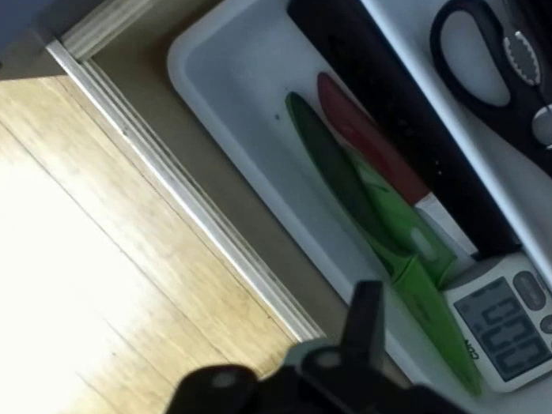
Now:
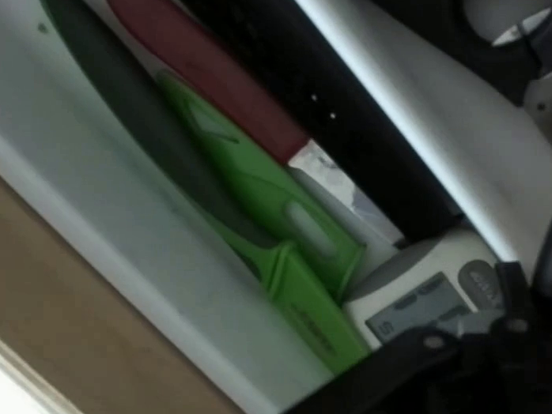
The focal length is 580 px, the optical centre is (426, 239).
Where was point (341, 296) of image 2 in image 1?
[440, 287]
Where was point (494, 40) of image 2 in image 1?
[548, 146]
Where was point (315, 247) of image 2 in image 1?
[425, 256]
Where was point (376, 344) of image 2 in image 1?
[459, 318]
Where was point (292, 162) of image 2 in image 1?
[417, 204]
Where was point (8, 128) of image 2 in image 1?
[276, 183]
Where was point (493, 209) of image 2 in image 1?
[541, 244]
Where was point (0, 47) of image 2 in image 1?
[261, 131]
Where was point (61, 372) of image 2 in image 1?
[320, 321]
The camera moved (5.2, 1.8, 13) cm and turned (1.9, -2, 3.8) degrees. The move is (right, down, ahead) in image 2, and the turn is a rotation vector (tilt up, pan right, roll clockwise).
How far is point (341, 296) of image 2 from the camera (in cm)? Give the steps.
In image 1: (440, 287)
Lens distortion: small
Without the rotation = (440, 287) rotated by (-1.9, 2, -3.8) degrees = (464, 305)
Parallax in x = 464 − 341 = 123 px
Pixels from centre = 464 − 426 = 38 px
Depth = (focal length × move right − pixels from centre × move ahead) ÷ parallax = (580 × 5.2 − 38 × 13) ÷ 123 = (3016 − 494) ÷ 123 = 2522 ÷ 123 = 20.5 cm
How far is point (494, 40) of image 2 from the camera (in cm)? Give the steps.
In image 1: (548, 146)
Lens distortion: small
Without the rotation = (548, 146) rotated by (-1.9, 2, -3.8) degrees = (563, 156)
Parallax in y = 156 − 40 = 116 px
Pixels from centre = 156 − 239 = -83 px
Depth = (focal length × move down − pixels from centre × move ahead) ÷ parallax = (580 × 1.8 − (-83) × 13) ÷ 116 = (1044 − (-1079)) ÷ 116 = 2123 ÷ 116 = 18.3 cm
